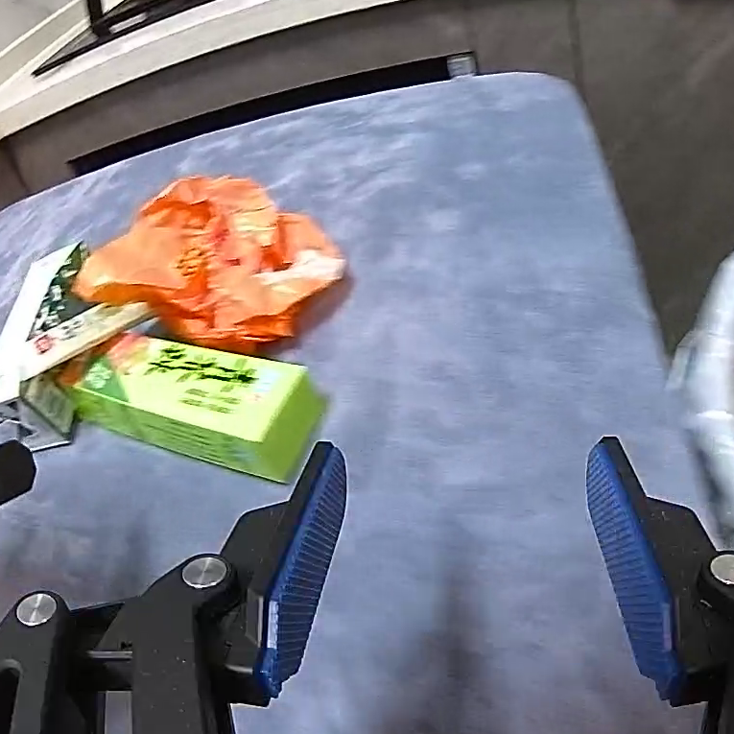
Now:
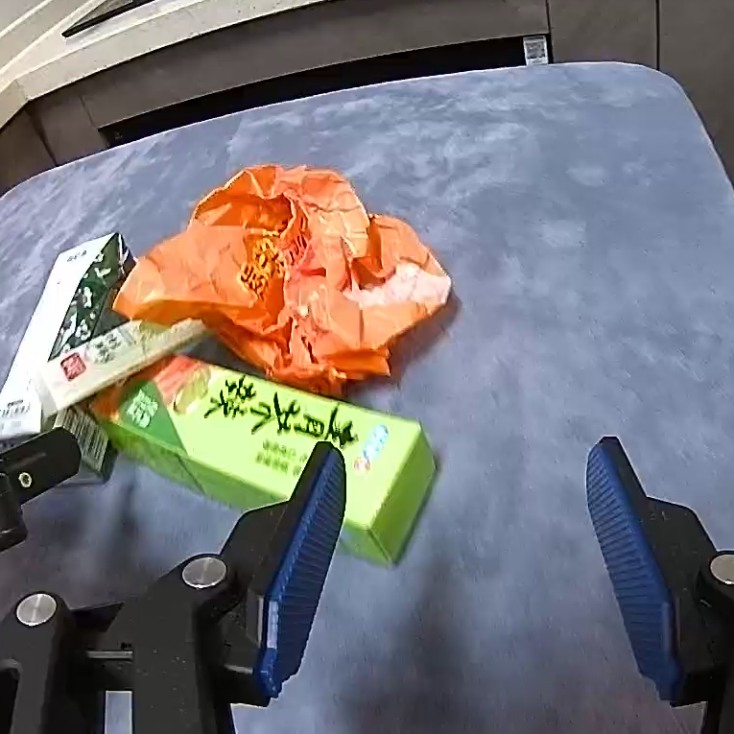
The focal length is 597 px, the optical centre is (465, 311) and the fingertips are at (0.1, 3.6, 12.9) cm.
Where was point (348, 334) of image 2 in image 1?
[255, 305]
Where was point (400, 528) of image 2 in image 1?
[288, 450]
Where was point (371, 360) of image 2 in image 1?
[273, 323]
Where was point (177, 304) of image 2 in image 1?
[122, 286]
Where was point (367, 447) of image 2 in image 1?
[260, 385]
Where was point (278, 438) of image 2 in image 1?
[198, 384]
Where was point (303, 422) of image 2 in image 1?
[218, 371]
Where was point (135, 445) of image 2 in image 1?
[93, 406]
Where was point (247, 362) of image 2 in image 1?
[179, 333]
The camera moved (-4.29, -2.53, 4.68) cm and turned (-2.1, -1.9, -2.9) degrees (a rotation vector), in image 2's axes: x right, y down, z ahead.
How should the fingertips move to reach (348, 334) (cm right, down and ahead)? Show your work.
Same point in image 1: (255, 305)
Lens distortion: too large to triangulate
Depth ~ 21.0 cm
Right of the camera = (x - centre x) * depth / focal length = (348 - 465) * 21.0 / 597 = -4.1 cm
Down from the camera = (y - centre y) * depth / focal length = (334 - 311) * 21.0 / 597 = 0.8 cm
From the fingertips = (right, down, depth) - fingertips = (-4.1, 0.8, 21.0) - (0.1, 3.6, 12.9) = (-4.2, -2.8, 8.1) cm
Would closing now pinch that exact spot? no
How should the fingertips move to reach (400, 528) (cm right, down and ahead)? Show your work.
Same point in image 1: (288, 450)
Lens distortion: small
With the camera's turn undone = (288, 450) rotated by (2.1, 1.9, 2.9) degrees = (304, 417)
Disparity in y = 417 - 528 = -111 px
Pixels from centre = 417 - 311 = 106 px
Depth = (focal length * move down - pixels from centre * move ahead) / disparity = (597 * (-2.53) - 106 * 4.68) / (-111) = (-1510.41 - 496.08) / (-111) = -2006.49 / (-111) = 18.1 cm
Right of the camera ~ -2.1 cm
Down from the camera ~ 6.9 cm
From the fingertips = (right, down, depth) - fingertips = (-2.1, 6.9, 18.1) - (0.1, 3.6, 12.9) = (-2.2, 3.3, 5.2) cm
Would closing now pinch that exact spot? no
